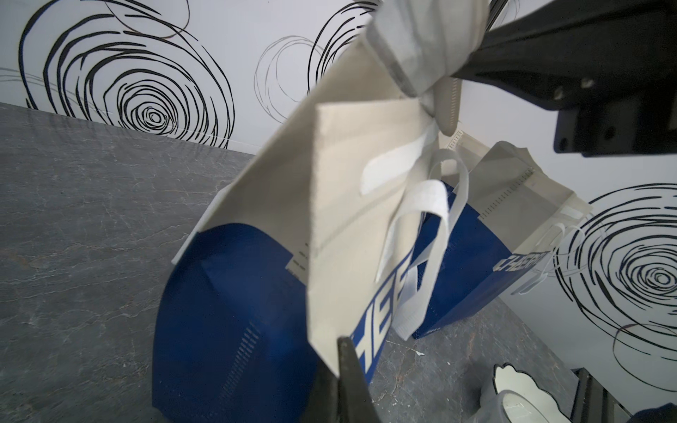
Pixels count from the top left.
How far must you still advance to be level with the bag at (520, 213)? 19 centimeters
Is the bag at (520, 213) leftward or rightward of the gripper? right
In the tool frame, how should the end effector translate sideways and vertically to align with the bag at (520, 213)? 23 centimeters to the right, then 4 centimeters down
